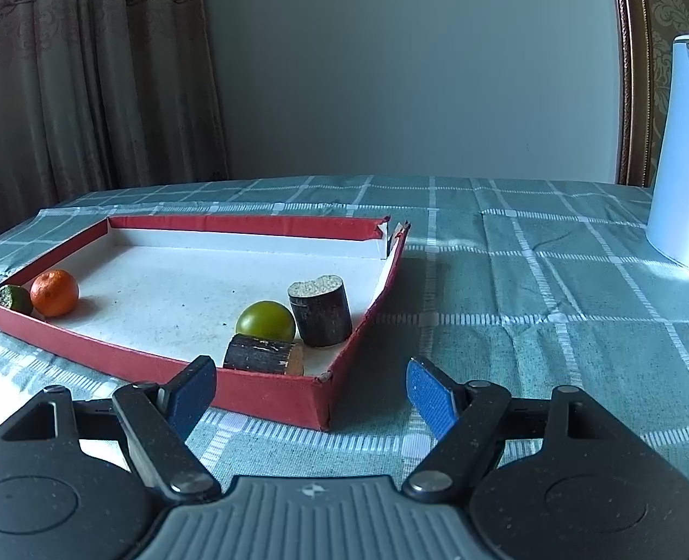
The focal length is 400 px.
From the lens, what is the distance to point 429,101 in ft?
3.247

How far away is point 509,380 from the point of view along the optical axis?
0.204 meters

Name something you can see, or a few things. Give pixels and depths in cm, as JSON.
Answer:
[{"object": "green fruit", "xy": [265, 321], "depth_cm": 21.9}]

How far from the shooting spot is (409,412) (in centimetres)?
19.2

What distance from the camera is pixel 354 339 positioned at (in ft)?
0.656

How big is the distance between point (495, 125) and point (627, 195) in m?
0.529

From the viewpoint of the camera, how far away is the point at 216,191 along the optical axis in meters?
0.579

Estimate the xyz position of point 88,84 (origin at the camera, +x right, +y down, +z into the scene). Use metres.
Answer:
(-0.653, -0.506, 0.808)

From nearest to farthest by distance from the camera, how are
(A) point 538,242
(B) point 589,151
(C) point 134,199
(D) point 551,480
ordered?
(D) point 551,480 → (A) point 538,242 → (C) point 134,199 → (B) point 589,151

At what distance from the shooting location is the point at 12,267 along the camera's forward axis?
0.377 meters

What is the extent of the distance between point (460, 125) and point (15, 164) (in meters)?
1.158

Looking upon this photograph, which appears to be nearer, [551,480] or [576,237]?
[551,480]

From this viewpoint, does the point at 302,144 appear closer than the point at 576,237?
No

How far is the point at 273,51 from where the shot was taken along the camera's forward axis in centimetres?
109.5

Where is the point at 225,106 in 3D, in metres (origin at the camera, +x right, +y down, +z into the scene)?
(-0.395, -0.587, 1.251)

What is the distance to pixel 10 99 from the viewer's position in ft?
2.190

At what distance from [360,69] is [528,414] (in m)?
1.117

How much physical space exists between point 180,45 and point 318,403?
4.298ft
